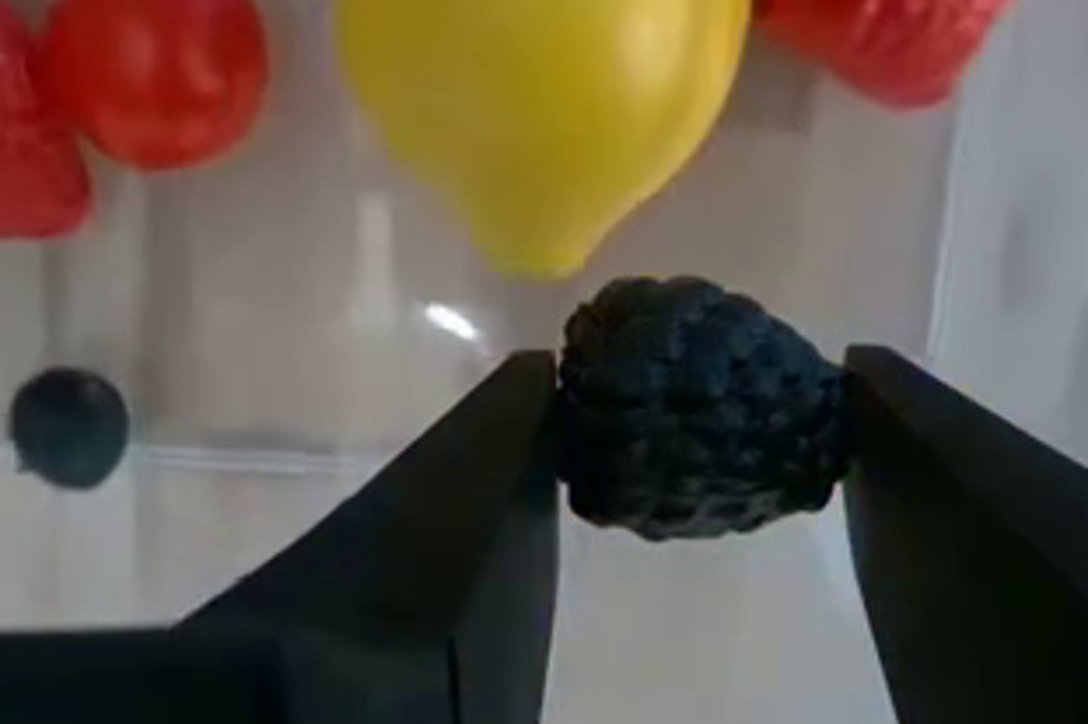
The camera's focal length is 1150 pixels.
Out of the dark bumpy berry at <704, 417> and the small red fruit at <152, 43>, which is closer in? dark bumpy berry
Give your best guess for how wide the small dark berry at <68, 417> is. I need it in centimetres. 1.5
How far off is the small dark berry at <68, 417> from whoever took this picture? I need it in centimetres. 15.5
